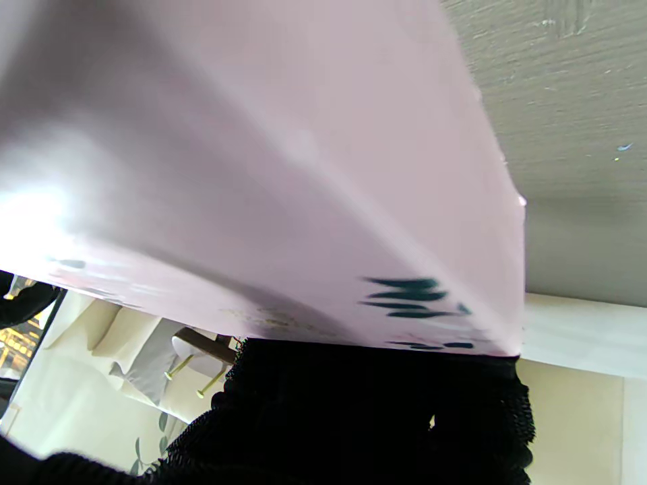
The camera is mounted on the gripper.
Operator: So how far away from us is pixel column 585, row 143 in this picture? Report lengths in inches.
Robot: 7.2 in
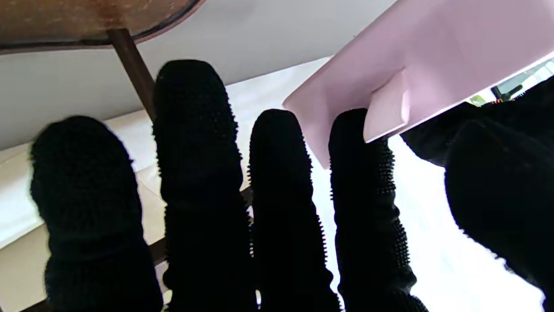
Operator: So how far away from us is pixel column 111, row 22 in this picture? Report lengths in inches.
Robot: 10.1 in
